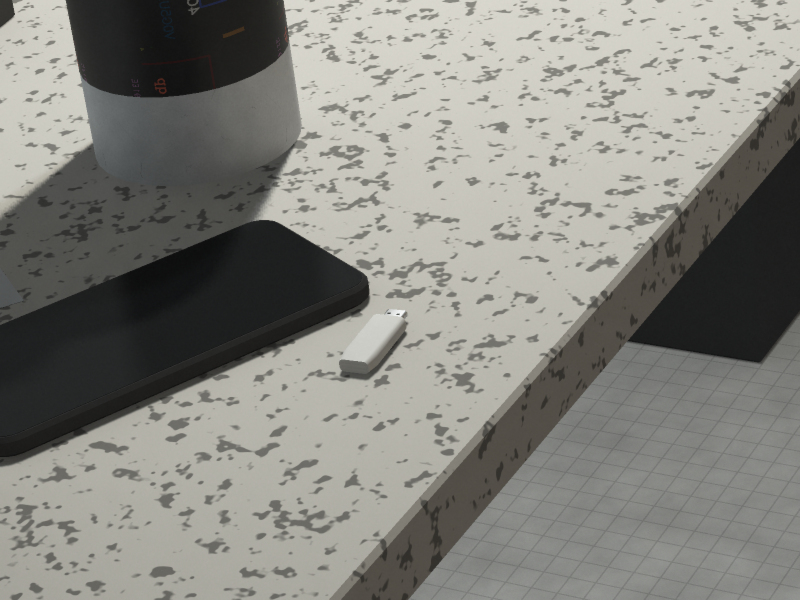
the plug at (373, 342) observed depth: 0.96 meters.
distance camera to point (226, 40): 1.08 meters.
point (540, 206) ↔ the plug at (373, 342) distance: 0.12 meters.
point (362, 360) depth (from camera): 0.95 meters.
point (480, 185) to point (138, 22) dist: 0.15 meters.
